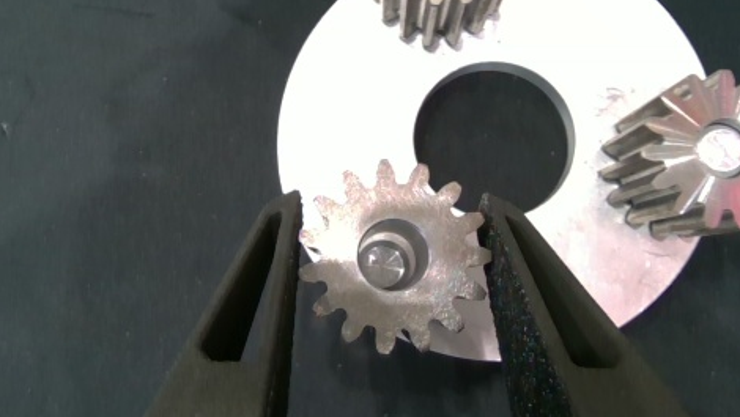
As far as I can tell, the spot at x=81, y=265 is 7 inches from the camera.
In the comparison between the spot at x=134, y=19 and the spot at x=621, y=378, the closer to the camera is the spot at x=621, y=378.
In the real scene, the spot at x=134, y=19 and the spot at x=651, y=320 are separated by 8 inches, point to point.
